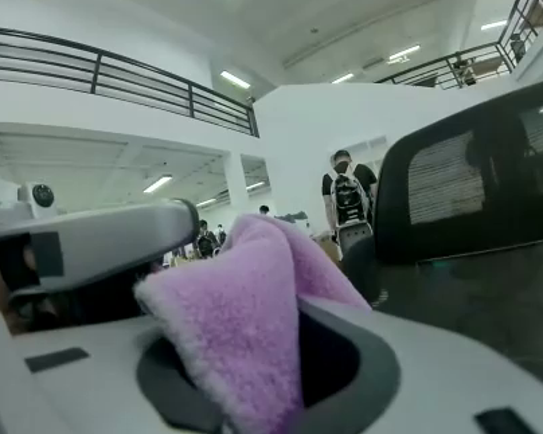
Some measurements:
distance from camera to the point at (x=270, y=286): 0.3 ft.
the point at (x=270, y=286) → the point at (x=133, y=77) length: 10.5 ft.
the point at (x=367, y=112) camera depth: 8.3 ft.
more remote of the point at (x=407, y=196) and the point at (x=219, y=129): The point at (x=219, y=129).
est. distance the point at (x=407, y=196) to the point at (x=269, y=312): 0.7 ft.
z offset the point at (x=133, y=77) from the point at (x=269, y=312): 6.3 ft.
